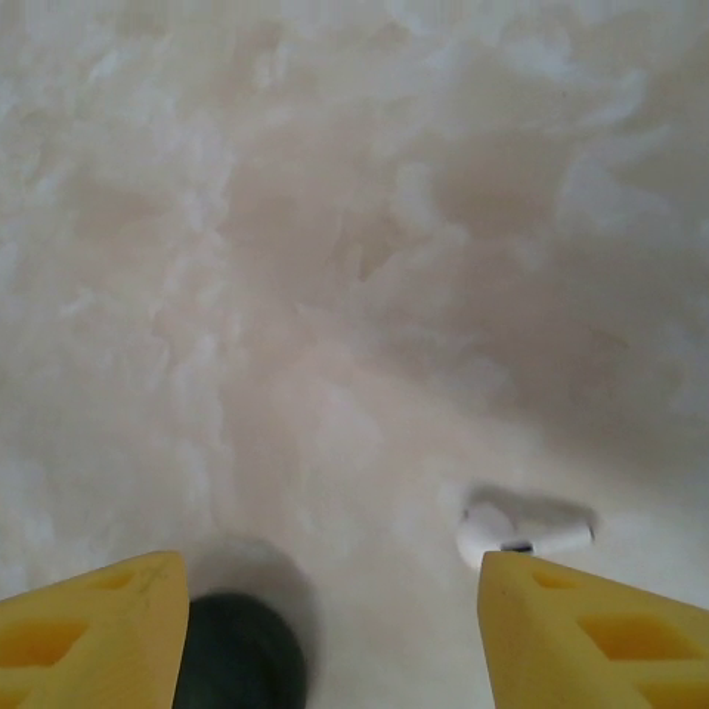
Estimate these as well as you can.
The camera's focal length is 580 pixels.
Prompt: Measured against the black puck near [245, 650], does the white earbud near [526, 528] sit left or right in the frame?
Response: Right.

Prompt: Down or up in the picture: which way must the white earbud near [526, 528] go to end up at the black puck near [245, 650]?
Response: Down.

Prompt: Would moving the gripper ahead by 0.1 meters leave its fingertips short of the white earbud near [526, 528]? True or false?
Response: False.

